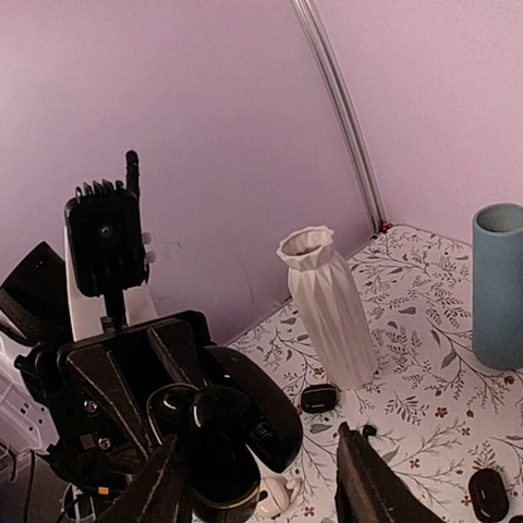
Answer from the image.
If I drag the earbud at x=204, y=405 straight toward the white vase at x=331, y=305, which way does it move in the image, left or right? right
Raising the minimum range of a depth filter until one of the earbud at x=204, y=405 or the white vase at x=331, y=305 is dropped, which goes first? the earbud
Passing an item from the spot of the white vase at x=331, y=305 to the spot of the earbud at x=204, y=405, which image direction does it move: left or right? left
